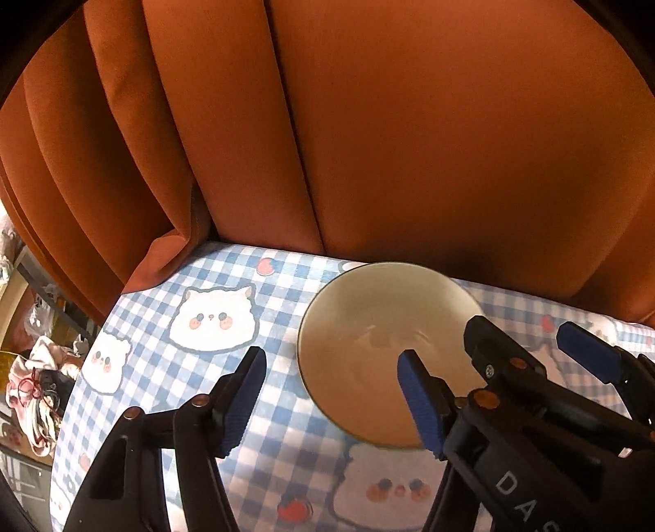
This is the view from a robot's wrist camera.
Along the viewing direction, how far away is the plain cream bowl at (368,339) (mm)? Use a full sentence.
Answer:
Judging by eye, the plain cream bowl at (368,339) is 196 millimetres from the camera.
At what distance from the camera does the point at (382,244) appear (mm)? Use a full sentence.
Answer:
The point at (382,244) appears at a camera distance of 259 millimetres.
how far away is the point at (474,161) from the camera in this shot
(Unit: mm) Use a full sentence.
Answer:
The z-distance from the camera to the point at (474,161) is 154 millimetres.
Estimate depth: the blue checked tablecloth at (286,449). (Unit: mm) Use a full sentence.
Answer:
The camera is separated from the blue checked tablecloth at (286,449) by 167 millimetres.
Find the distance between the orange curtain at (409,143) and the camera. (Unit: mm) Use a full sentence.
Answer:
Judging by eye, the orange curtain at (409,143) is 160 millimetres from the camera.
